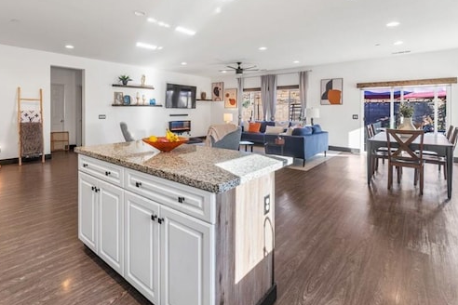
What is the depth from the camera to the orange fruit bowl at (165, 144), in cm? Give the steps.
Edges: (142, 140), (187, 140)
True size across the line of sight: about 38.5 cm
Size in pixels = 187 - 142 = 45 px
Focal length: about 260 px
Distance from the camera = focal length * true size / size in pixels = 260 * 38.5 / 45 = 222.4 cm
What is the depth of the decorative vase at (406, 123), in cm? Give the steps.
Edges: (397, 128), (416, 128)
True size across the line of sight: about 31.5 cm
Size in pixels = 416 - 397 = 19 px
Distance from the camera = focal length * true size / size in pixels = 260 * 31.5 / 19 = 431.1 cm
